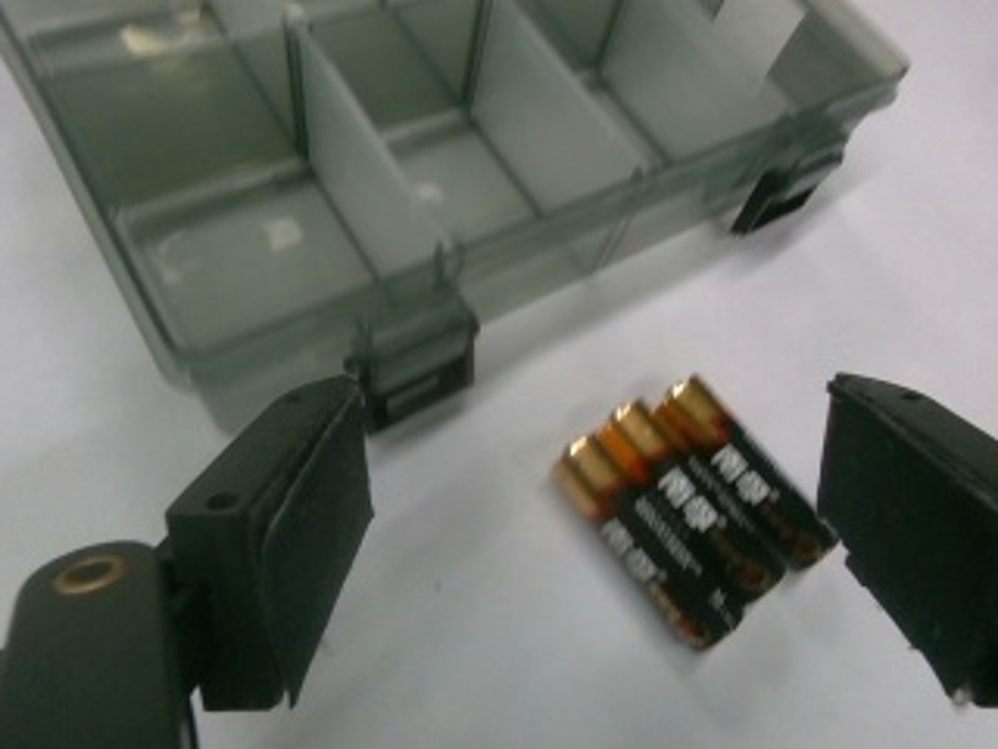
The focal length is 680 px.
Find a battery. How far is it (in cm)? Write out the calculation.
Pixel: (693, 413)
Endpoints: (672, 391), (818, 558)
Size in pixels = √((818 - 672)² + (558 - 391)²) = 222 px
Physical size ≈ 4.8 cm
Depth = focal length × physical size / size in pixels = 680 × 4.8 / 222 = 14.7 cm
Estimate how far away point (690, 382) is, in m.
0.160
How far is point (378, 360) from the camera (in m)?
0.124
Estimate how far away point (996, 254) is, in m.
0.224
